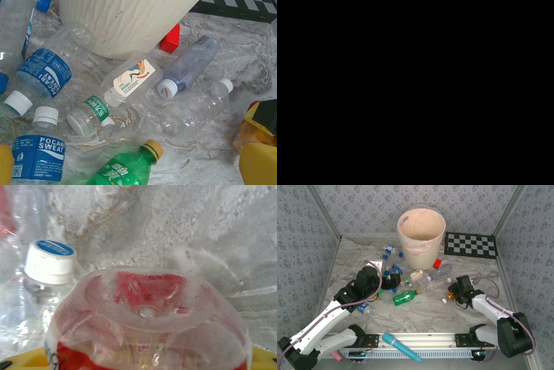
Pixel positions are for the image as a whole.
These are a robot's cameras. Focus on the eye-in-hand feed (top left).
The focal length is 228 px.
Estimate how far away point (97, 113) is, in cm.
31.5
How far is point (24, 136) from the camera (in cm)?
26.1
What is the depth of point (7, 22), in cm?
33.1
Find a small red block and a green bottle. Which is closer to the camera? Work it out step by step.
Small red block: at (170, 39), depth ≈ 45.9 cm
Green bottle: at (114, 182), depth ≈ 26.6 cm
Compare the depths: 26.6 < 45.9
Closer to the camera: green bottle
